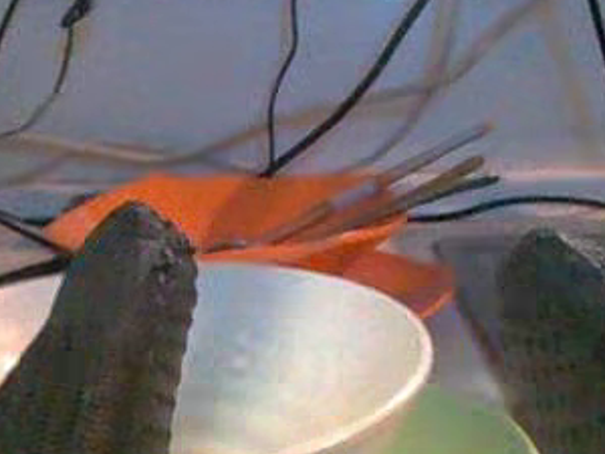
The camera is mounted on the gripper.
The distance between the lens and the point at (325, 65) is 23 inches.
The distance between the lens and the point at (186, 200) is 20 inches.
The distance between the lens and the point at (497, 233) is 23 inches.
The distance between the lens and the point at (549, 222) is 24 inches.
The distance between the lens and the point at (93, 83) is 24 inches.
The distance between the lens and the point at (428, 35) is 23 inches.
